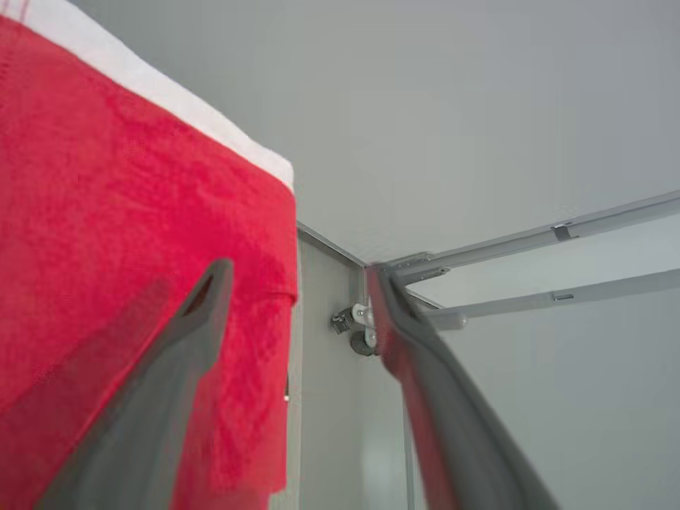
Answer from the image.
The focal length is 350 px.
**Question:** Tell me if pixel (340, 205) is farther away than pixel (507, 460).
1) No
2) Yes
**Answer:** 2

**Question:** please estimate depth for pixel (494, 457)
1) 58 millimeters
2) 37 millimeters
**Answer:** 1

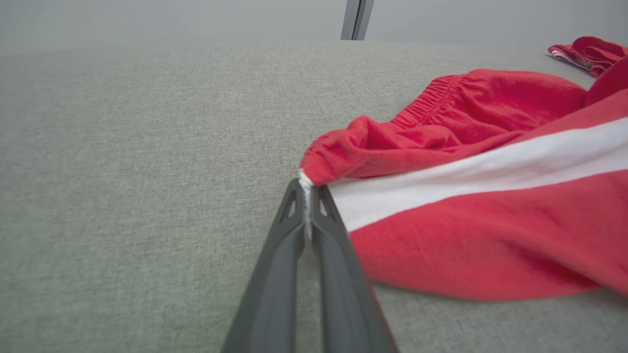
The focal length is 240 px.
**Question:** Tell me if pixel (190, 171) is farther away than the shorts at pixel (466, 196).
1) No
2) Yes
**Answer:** 2

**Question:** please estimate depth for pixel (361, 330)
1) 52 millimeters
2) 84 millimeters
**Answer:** 1

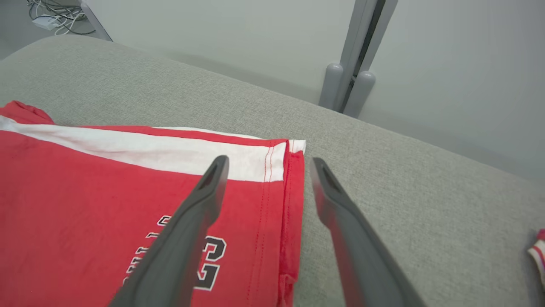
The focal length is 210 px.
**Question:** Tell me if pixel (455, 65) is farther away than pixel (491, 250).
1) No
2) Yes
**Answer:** 2

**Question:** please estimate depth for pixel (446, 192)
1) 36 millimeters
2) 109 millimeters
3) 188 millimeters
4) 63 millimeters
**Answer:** 3

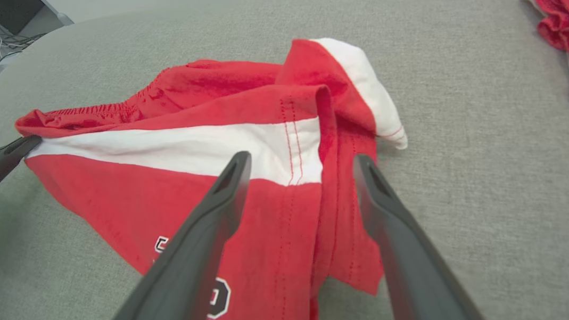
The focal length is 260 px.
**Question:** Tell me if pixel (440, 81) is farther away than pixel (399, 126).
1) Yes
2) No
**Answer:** 1

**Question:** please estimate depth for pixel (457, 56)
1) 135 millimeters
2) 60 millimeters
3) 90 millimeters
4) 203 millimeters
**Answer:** 4

